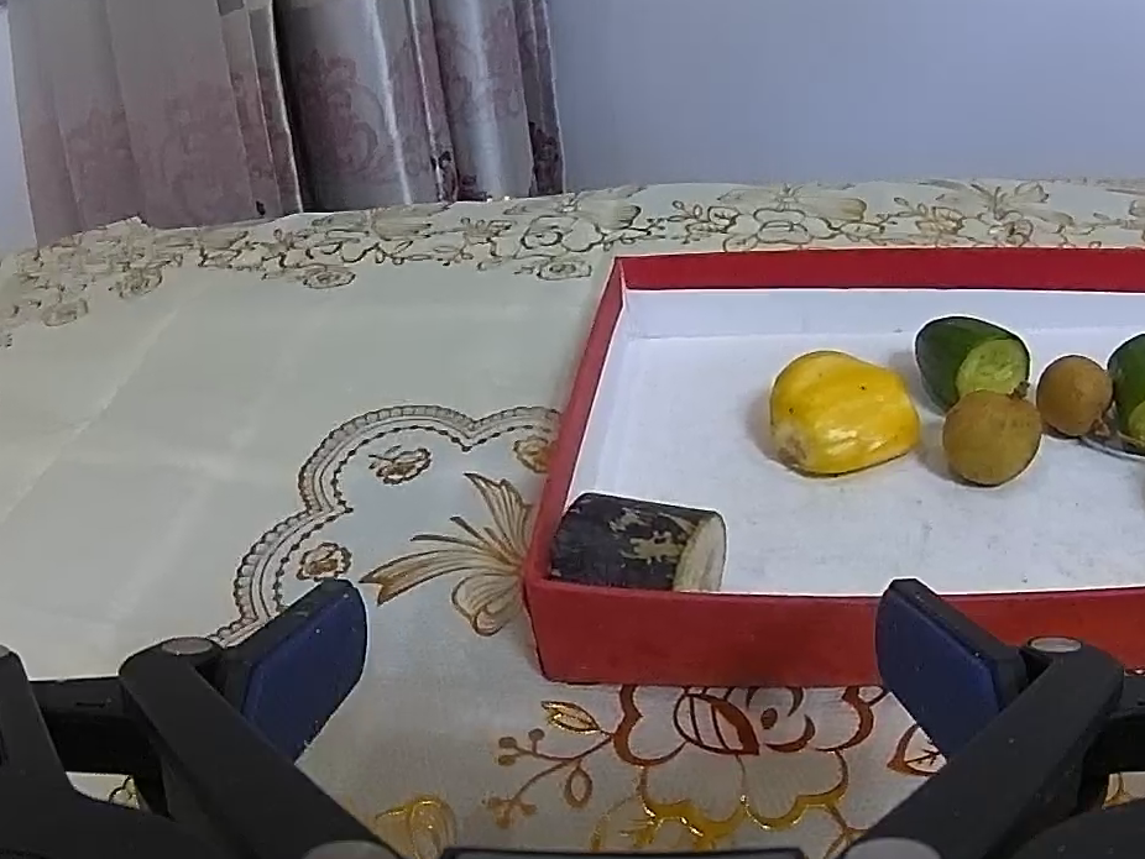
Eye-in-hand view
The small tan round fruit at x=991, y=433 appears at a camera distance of 25.5 cm.
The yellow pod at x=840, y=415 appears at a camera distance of 27.1 cm.
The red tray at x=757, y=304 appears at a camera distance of 35.5 cm.
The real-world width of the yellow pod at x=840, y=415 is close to 4.6 cm.
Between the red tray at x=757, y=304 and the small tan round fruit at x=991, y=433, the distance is 12.2 cm.
